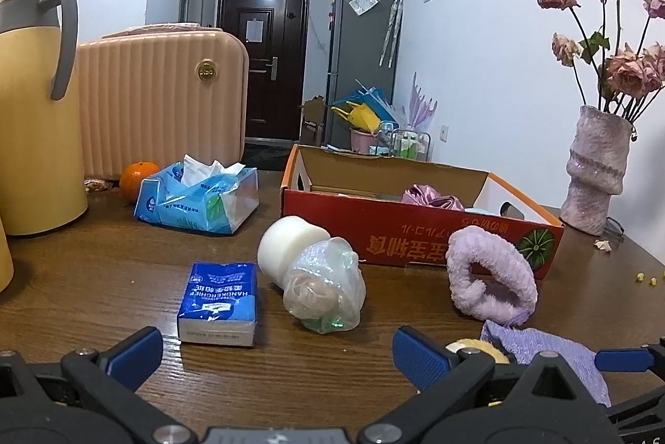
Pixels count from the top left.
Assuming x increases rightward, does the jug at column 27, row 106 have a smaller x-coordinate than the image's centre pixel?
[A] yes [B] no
[A] yes
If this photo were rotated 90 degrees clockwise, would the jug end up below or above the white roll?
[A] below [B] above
[B] above
